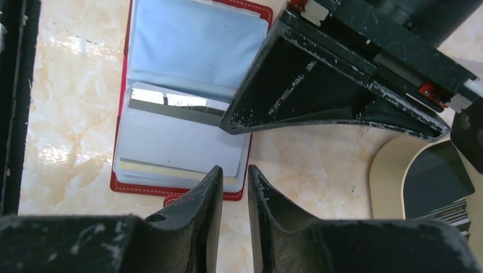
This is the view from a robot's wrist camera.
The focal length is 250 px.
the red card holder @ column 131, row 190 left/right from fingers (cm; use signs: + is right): -8.1
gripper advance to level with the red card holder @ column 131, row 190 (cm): 1.1
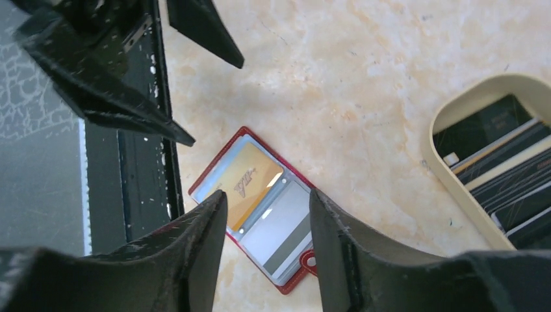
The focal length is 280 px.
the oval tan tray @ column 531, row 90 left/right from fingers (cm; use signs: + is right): +21.5
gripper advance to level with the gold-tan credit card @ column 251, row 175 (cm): 10.1
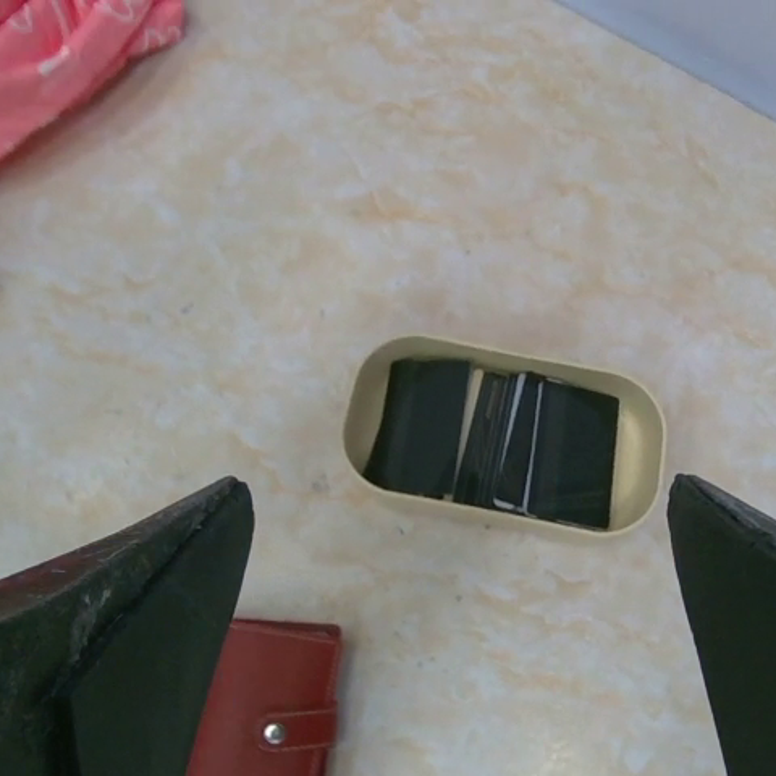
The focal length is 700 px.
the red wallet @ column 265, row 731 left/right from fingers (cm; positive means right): -10.7
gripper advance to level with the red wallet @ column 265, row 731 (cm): 1.9
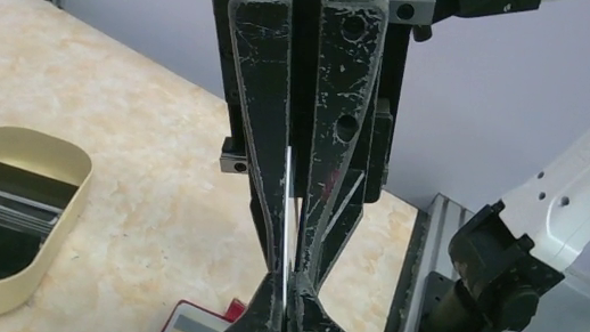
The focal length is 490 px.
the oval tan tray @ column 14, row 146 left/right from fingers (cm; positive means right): -25.1
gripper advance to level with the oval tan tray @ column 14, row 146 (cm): 26.2
